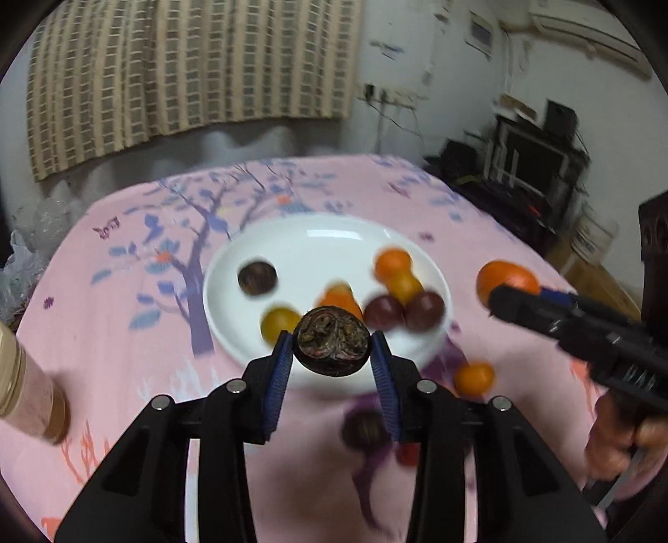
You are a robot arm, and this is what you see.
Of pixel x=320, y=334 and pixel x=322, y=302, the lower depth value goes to pixel x=320, y=334.
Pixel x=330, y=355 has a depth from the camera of 10.6 cm.
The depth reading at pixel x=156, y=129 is 64.2 cm.
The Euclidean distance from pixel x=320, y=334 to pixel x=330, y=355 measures 1.1 cm.
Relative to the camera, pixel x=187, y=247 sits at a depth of 32.2 cm.
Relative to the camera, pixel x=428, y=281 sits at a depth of 28.2 cm.
